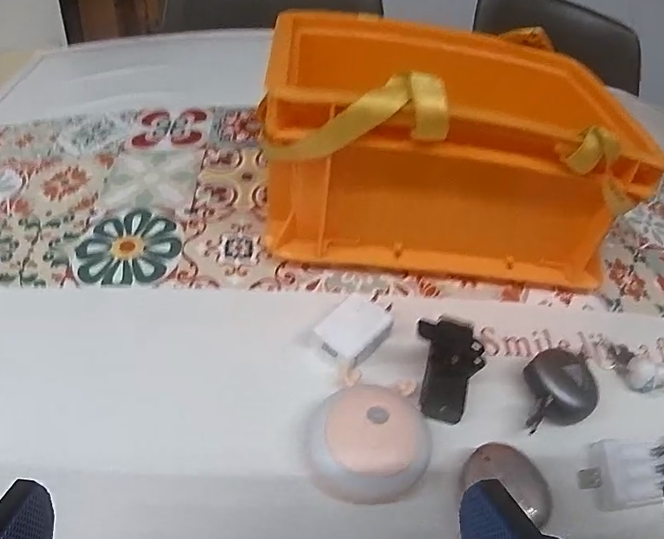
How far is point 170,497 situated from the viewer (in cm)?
24.7

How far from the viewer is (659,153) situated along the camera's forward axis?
312 mm

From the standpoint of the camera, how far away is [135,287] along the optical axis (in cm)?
35.4

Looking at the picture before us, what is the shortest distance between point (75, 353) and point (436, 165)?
0.919ft

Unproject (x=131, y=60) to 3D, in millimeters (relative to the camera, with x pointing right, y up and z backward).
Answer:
(-295, 337, -677)

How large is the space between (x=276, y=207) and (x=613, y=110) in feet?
0.99

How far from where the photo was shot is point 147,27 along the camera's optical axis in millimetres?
1315

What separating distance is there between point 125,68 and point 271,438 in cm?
61.4

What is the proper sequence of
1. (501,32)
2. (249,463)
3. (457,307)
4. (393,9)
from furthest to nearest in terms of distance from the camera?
1. (393,9)
2. (501,32)
3. (457,307)
4. (249,463)

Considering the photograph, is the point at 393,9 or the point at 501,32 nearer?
the point at 501,32

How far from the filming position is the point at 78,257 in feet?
1.22

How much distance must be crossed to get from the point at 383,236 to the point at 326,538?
0.727ft

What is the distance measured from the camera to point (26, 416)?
0.875 ft

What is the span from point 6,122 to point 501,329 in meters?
0.64

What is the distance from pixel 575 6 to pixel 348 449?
0.96 m

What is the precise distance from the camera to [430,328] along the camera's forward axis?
11.38 inches

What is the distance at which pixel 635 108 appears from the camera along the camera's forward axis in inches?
31.19

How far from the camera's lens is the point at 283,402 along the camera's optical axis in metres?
0.30

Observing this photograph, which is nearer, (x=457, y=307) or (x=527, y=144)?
(x=527, y=144)

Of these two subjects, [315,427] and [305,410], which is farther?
[305,410]

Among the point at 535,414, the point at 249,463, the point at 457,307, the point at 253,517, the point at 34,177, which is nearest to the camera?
the point at 253,517

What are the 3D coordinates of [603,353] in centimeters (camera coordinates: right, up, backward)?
(22.6, -5.9, -36.1)

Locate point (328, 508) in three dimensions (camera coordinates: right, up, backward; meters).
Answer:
(0.001, -0.133, -0.255)
